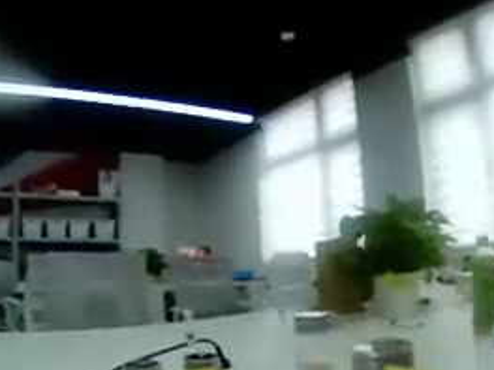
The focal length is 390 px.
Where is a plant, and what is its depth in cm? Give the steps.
Location: (402, 237)
Opposite edges: (366, 264), (440, 212)
Size in the image = √((440 − 366)² + (264 − 212)²) = 90 px
True size ≈ 28.2 cm
Distance = focal length × true size ÷ size in the image = 390 × 28.2 ÷ 90 = 122.2 cm
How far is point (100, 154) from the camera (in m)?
4.976
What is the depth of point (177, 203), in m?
5.465
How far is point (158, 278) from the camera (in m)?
2.954
